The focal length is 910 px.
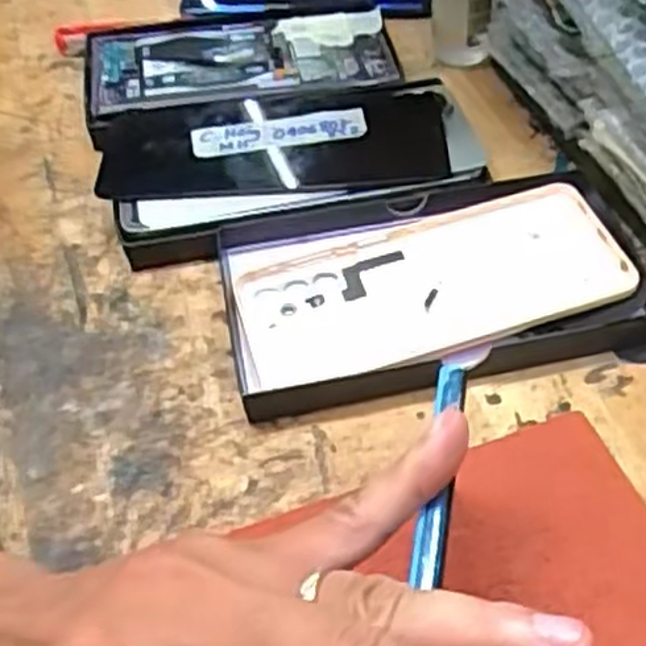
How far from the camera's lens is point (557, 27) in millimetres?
397

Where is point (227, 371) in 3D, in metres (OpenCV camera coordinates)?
(-0.038, 0.020, 0.380)

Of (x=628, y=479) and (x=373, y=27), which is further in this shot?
(x=373, y=27)

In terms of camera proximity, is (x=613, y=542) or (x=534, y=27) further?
(x=534, y=27)

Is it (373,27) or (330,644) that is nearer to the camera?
(330,644)

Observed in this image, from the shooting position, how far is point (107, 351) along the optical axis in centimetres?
39.0

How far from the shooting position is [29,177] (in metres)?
0.473

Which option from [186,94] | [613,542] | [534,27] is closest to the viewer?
[613,542]

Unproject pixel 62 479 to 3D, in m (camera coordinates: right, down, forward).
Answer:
(-0.094, 0.057, 0.348)

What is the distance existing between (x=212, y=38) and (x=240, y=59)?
24mm

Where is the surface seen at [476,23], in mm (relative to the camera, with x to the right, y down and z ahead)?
(85, -164, 491)

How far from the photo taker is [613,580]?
0.293 metres

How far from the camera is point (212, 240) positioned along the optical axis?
41.7cm

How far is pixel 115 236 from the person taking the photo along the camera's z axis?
43.5cm

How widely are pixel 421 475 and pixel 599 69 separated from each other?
234 millimetres

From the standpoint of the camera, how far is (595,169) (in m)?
0.411

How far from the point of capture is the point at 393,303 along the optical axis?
15.31 inches

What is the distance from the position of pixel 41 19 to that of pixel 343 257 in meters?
0.284

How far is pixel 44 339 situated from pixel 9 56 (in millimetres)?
232

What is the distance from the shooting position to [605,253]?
1.270 ft

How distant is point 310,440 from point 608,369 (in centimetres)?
12.3

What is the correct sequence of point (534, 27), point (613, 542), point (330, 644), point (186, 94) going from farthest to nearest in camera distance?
1. point (186, 94)
2. point (534, 27)
3. point (613, 542)
4. point (330, 644)

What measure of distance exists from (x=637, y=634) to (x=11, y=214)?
0.337 meters
